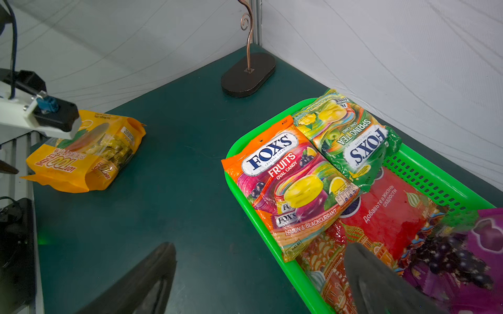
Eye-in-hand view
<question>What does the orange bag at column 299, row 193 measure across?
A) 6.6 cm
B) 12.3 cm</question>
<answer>B)</answer>
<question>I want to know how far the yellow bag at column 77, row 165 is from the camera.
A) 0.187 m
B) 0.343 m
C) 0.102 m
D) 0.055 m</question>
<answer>B)</answer>
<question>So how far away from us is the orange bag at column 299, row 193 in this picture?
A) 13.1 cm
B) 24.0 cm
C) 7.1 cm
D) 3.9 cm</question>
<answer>B)</answer>
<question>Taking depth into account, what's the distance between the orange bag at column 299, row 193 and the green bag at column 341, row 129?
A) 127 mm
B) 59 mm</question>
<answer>A)</answer>
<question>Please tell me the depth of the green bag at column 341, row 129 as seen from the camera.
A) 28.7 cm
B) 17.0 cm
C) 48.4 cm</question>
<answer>A)</answer>
